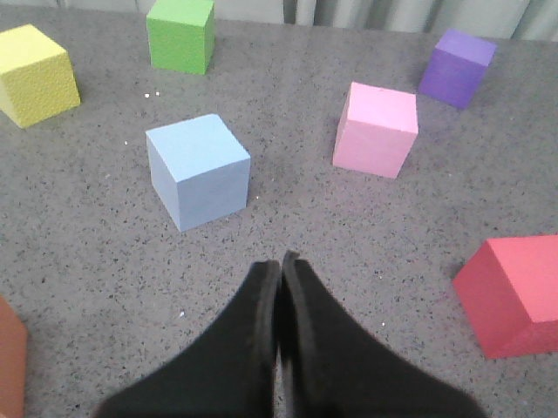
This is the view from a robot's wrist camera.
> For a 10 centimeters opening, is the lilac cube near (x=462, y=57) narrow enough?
Yes.
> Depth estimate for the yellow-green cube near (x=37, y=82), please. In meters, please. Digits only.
0.38
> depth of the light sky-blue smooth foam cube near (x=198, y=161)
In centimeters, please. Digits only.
31
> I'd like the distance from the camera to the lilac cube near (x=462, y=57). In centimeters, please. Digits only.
47
